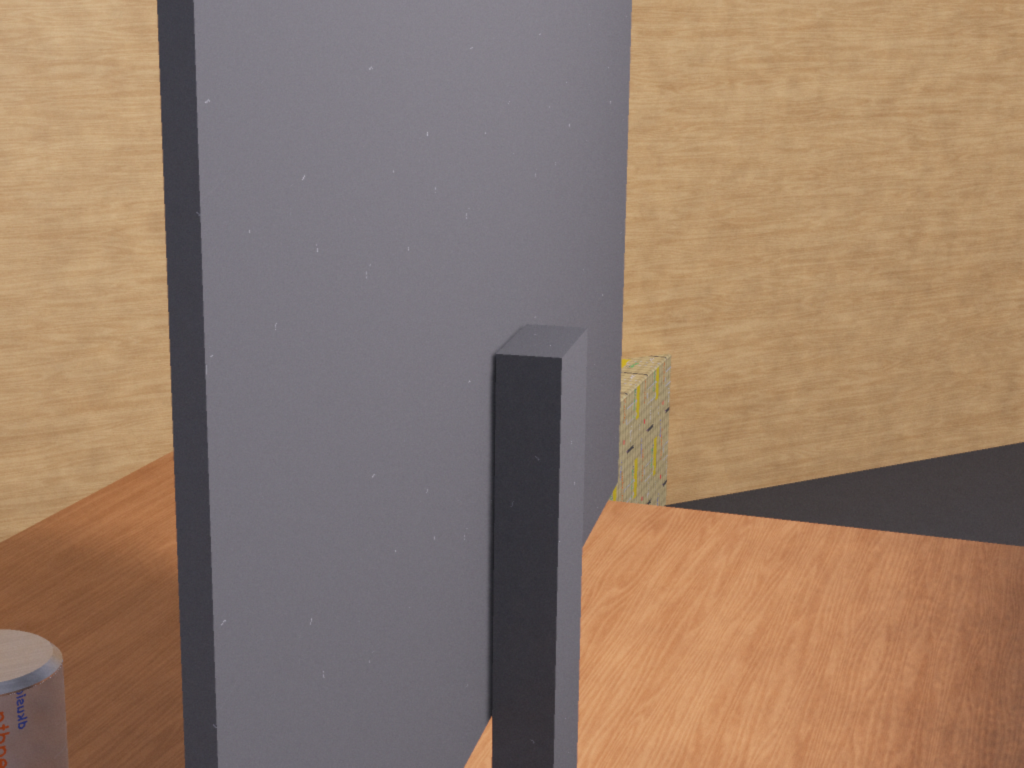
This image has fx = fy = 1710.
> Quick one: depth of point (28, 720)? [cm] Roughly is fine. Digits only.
76
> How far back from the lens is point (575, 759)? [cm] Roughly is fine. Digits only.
72
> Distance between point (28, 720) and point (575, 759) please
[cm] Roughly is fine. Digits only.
25
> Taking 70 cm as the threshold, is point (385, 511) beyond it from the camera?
No.
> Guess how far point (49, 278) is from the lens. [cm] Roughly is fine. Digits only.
314
